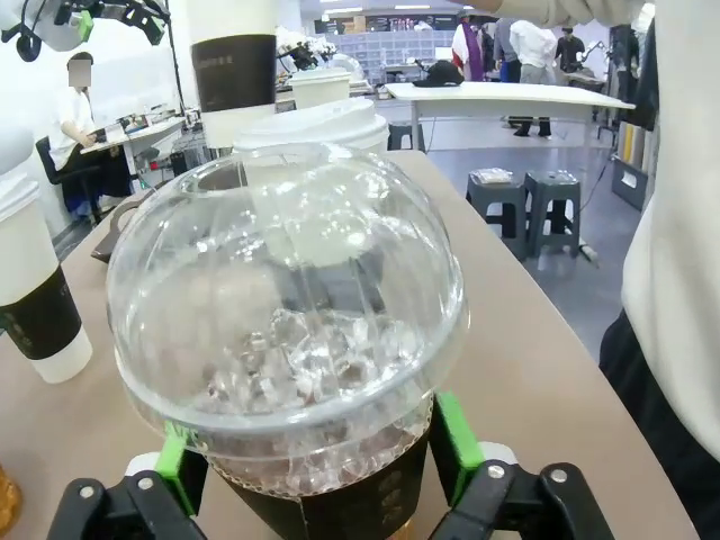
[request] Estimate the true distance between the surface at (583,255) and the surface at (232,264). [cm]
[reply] 239
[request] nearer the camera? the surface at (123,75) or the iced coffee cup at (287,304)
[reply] iced coffee cup at (287,304)
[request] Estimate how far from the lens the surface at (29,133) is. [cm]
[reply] 55
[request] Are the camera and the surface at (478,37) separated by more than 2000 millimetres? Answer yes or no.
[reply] yes
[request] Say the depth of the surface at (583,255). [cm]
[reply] 208
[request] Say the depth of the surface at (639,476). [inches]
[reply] 7
